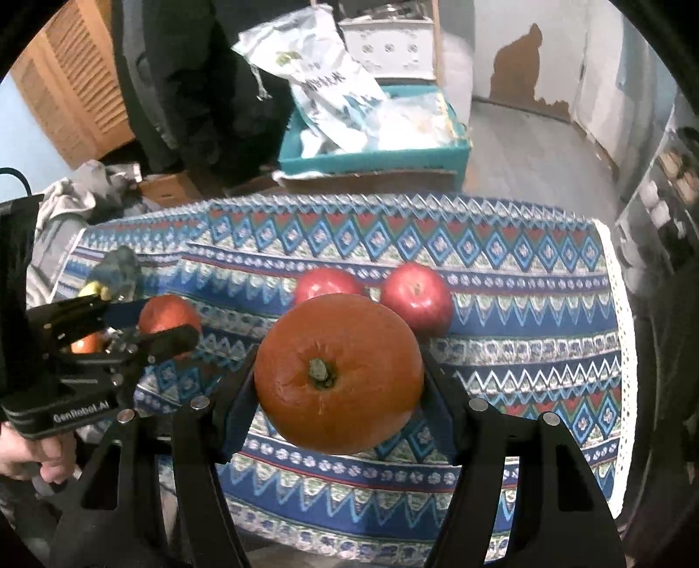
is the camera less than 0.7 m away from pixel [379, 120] yes
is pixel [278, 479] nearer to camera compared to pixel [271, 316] yes
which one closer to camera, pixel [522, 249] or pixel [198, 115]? pixel [522, 249]
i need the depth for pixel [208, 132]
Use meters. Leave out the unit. 0.511
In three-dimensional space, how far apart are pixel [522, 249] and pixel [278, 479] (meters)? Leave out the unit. 0.364
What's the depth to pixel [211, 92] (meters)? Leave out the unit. 0.450
